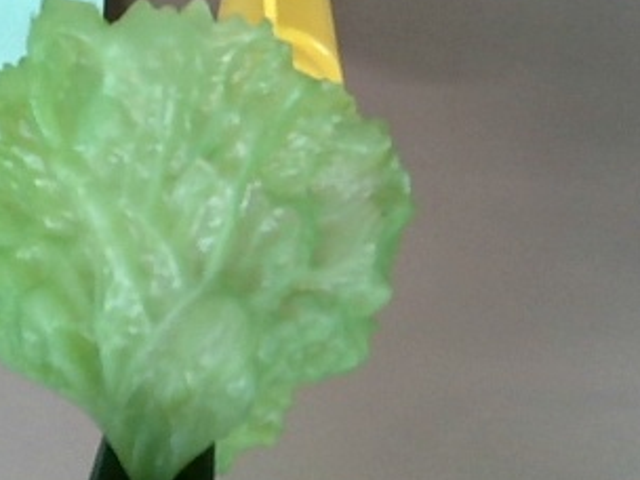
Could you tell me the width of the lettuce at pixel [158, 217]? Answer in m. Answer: About 0.079 m.
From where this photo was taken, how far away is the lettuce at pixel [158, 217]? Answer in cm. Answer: About 13.7 cm.
